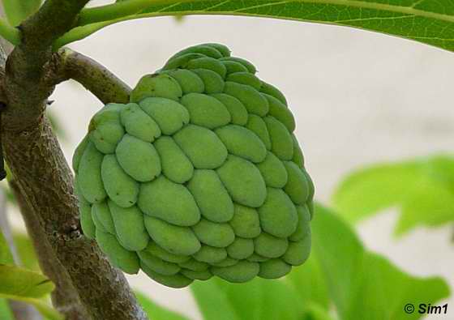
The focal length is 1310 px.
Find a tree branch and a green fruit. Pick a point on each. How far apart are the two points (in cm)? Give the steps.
Tree branch: pixel (92, 77), depth ≈ 43.4 cm
Green fruit: pixel (196, 175), depth ≈ 40.9 cm
Difference in the image plane ≈ 4.8 cm
Depth difference = 43.4 - 40.9 = 2.5 cm
Straight-line distance = sqrt(difference in the image plane^2 + depth difference^2) = sqrt(4.8^2 + 2.5^2) = 5.4 cm
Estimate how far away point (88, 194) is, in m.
0.415
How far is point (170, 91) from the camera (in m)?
0.420
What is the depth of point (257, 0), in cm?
43.6
